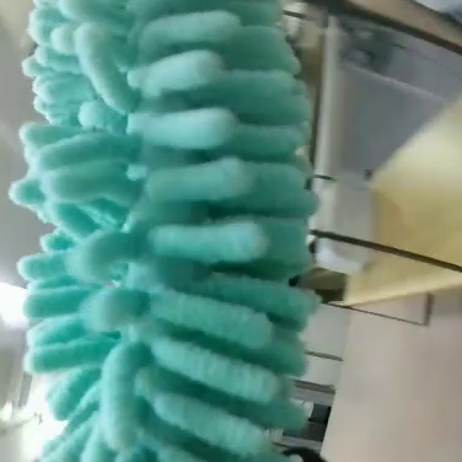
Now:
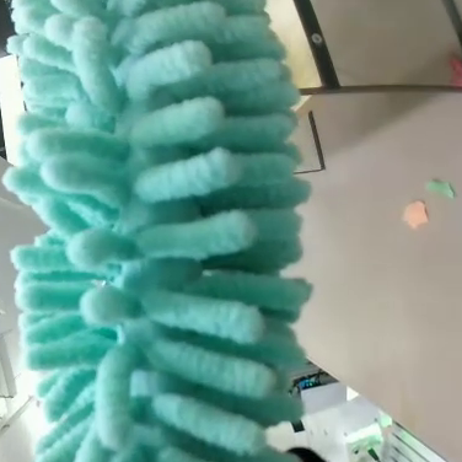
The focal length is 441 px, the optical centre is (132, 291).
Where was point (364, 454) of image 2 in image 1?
out of view
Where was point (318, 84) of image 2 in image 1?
out of view
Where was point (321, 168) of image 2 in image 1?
[424, 321]
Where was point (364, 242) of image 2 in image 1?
[442, 404]
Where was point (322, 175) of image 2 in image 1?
[423, 327]
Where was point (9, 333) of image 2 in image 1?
hidden
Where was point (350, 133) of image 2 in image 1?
out of view
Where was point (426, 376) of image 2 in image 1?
out of view
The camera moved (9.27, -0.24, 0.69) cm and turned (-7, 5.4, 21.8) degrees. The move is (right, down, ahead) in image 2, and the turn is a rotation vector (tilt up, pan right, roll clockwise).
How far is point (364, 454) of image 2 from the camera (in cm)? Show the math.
Match in image 1: out of view, so can't triangulate
Depth ≈ 80.2 cm
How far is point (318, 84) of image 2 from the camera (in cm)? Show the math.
Match in image 1: out of view, so can't triangulate
Depth ≈ 26.0 cm
